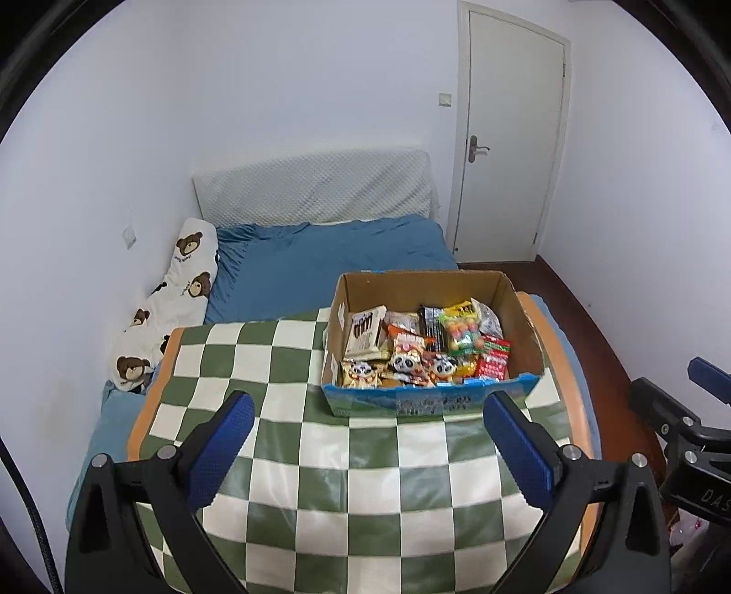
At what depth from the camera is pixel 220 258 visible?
1.53 metres

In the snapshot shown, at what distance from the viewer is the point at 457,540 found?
0.28m

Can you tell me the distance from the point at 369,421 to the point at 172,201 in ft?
5.60

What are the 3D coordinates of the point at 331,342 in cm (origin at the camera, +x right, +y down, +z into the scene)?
(-5.2, 5.0, 44.2)

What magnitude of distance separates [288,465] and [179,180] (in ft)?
5.99

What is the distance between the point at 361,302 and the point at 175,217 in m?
1.50

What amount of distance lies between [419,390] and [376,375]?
0.378ft

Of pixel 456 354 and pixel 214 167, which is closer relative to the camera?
pixel 456 354

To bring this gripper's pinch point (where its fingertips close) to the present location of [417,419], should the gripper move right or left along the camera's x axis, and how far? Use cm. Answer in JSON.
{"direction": "right", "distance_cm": 8.8}

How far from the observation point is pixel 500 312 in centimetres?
51.6

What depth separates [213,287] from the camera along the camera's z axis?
134.9 centimetres

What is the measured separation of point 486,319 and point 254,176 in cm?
181.5

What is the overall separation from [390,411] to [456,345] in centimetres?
15.7

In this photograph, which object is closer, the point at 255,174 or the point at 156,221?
the point at 156,221

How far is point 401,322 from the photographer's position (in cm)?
52.6

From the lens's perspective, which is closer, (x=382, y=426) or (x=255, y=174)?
(x=382, y=426)

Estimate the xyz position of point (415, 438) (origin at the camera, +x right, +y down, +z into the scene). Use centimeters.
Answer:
(8.2, 20.3, 40.5)

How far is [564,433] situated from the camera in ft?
1.15

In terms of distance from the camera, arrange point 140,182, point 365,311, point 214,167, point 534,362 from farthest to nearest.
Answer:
point 214,167
point 140,182
point 365,311
point 534,362

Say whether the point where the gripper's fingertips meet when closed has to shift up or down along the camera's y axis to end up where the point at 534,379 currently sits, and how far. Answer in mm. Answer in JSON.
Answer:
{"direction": "down", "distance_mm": 64}

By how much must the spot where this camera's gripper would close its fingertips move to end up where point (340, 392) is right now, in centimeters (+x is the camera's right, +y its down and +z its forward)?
(-3.2, 7.9, 24.6)

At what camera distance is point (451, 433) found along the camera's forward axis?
1.319ft

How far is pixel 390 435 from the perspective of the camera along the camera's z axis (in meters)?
0.41

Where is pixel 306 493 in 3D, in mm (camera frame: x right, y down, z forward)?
(-86, 275, 349)

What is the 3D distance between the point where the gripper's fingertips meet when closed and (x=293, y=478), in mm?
339

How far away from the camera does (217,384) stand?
47.0cm

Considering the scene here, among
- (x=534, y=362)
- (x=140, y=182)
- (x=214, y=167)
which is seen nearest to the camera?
(x=534, y=362)
